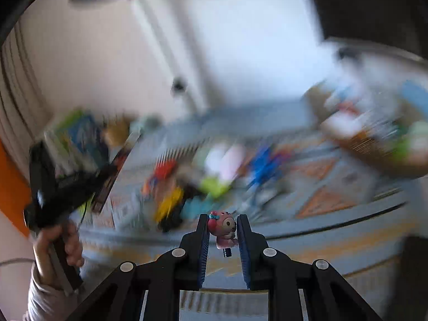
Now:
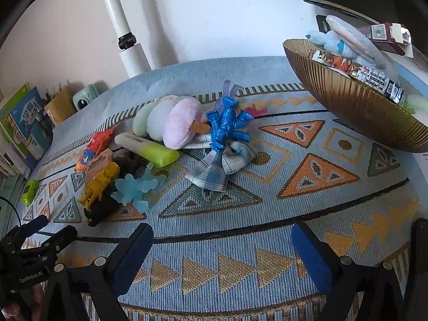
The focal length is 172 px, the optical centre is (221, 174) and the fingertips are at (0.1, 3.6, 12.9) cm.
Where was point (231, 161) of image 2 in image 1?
[265, 193]
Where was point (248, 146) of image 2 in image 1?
[278, 182]
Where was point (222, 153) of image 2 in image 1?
[259, 188]
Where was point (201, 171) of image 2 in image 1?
[245, 199]
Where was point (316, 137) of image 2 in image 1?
[329, 172]
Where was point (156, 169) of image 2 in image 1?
[212, 198]
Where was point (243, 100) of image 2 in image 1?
[276, 145]
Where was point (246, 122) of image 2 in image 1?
[278, 163]
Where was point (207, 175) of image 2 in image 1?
[249, 202]
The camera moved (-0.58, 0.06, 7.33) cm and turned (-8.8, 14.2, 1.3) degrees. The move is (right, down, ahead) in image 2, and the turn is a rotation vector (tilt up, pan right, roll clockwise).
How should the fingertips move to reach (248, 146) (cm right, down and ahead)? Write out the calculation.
Match in image 1: (278, 182)
Lens distortion: too large to triangulate
Depth ≈ 15.2 cm
Right of the camera = (x - centre x) * depth / focal length = (248 - 221) * 15.2 / 172 = 2.4 cm
Down from the camera = (y - centre y) * depth / focal length = (146 - 174) * 15.2 / 172 = -2.5 cm
From the fingertips = (right, down, depth) - fingertips = (2.4, -2.5, 15.2) - (0.1, 3.6, 12.9) = (2.3, -6.1, 2.3) cm
Is that point where the fingertips would close? no
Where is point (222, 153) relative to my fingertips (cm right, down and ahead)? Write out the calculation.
Match in image 1: (259, 188)
Lens distortion: small
Corrected for the turn = (259, 188) rotated by (8.8, -14.2, -1.3) degrees = (216, 161)
Disparity in y = 161 - 153 = 8 px, too small to triangulate
Depth ≈ 15.0 cm
Right of the camera = (x - centre x) * depth / focal length = (222 - 221) * 15.0 / 172 = 0.1 cm
Down from the camera = (y - centre y) * depth / focal length = (153 - 174) * 15.0 / 172 = -1.8 cm
From the fingertips = (right, down, depth) - fingertips = (0.1, -1.8, 15.0) - (0.1, 3.6, 12.9) = (0.0, -5.4, 2.1) cm
Is that point where the fingertips would close? no
